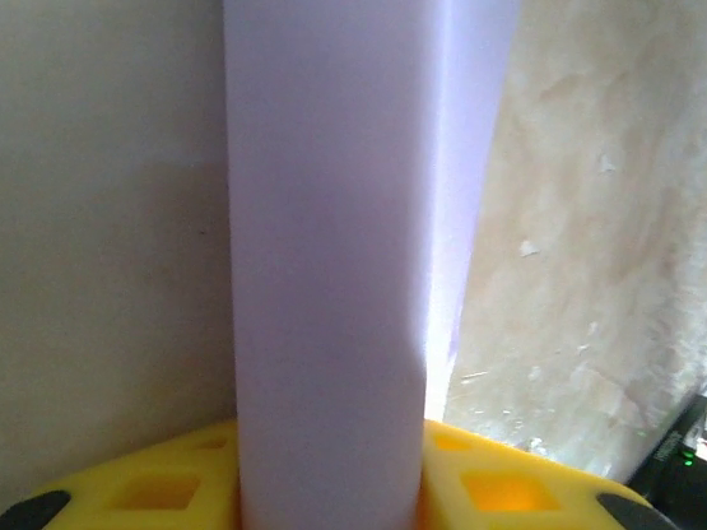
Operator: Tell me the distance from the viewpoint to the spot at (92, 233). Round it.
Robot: About 3 in.
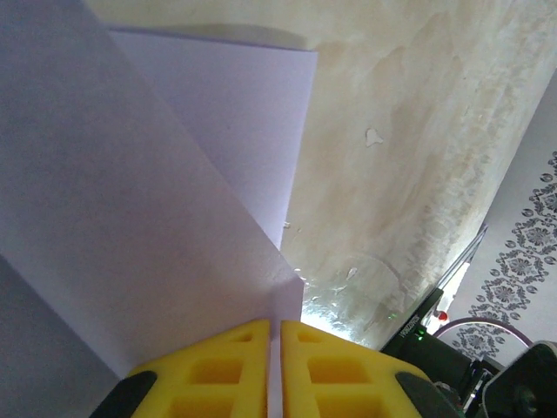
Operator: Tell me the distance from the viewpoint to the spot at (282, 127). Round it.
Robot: About 3 in.
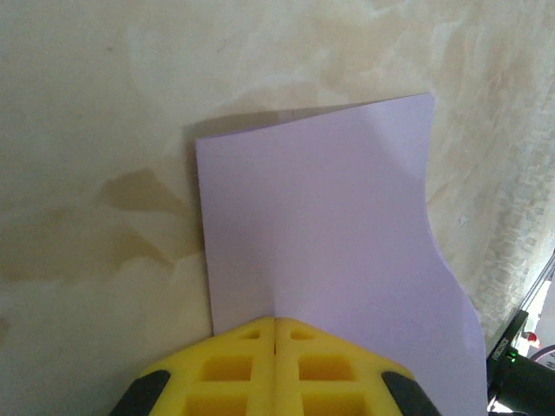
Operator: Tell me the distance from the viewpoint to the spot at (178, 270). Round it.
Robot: About 3 in.
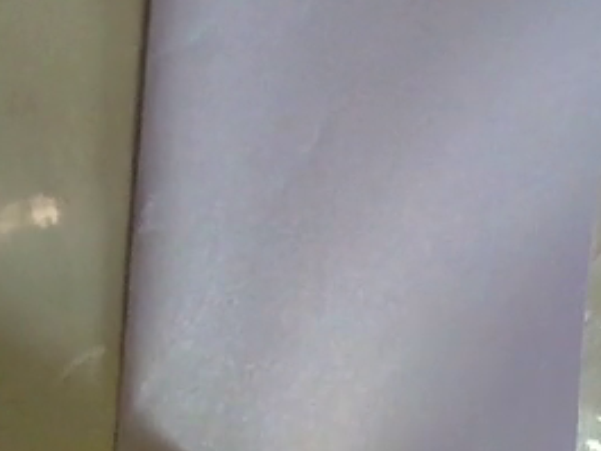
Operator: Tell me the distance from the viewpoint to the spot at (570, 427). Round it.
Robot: About 7 in.
